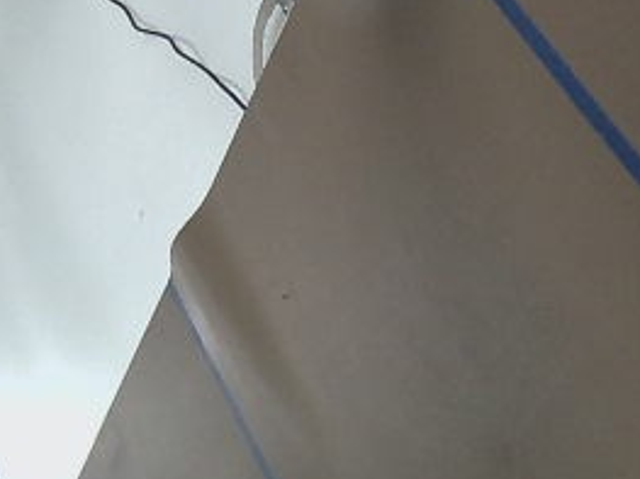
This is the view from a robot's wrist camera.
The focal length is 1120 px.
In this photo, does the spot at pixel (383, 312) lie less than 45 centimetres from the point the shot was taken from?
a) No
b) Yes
a)
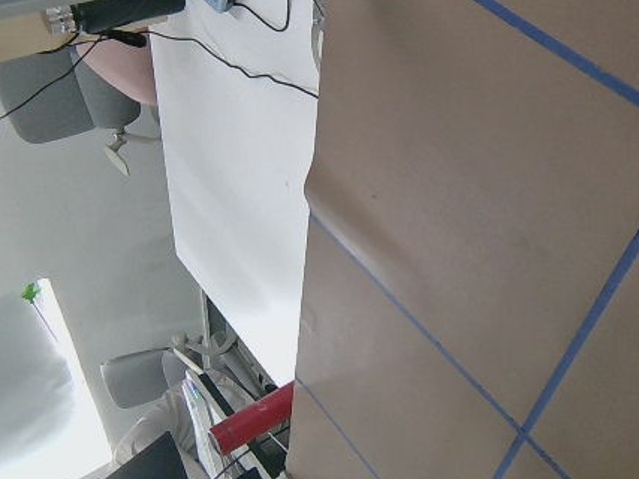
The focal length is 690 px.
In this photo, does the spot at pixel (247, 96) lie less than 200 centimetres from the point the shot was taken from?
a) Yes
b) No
a)
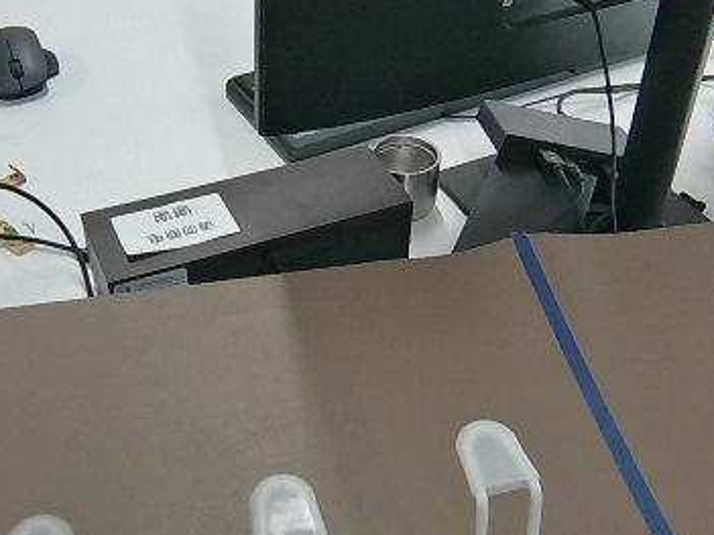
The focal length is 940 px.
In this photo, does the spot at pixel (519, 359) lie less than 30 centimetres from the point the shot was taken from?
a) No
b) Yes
a)
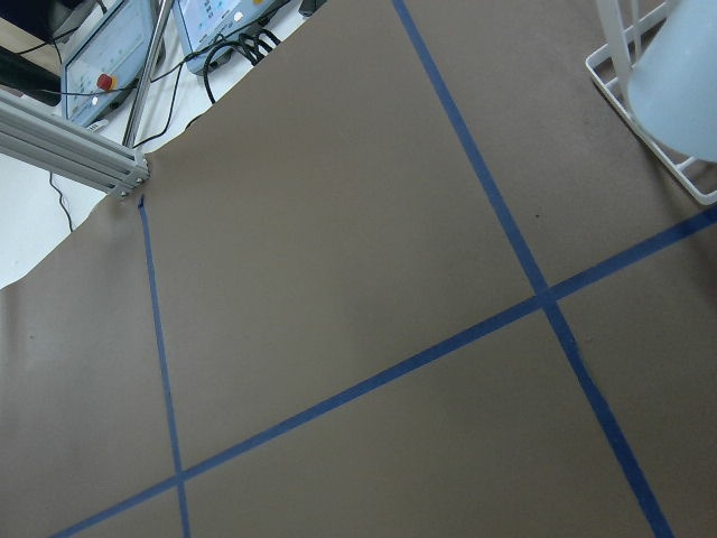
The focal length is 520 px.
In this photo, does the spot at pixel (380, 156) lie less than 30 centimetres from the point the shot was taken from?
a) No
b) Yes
a)
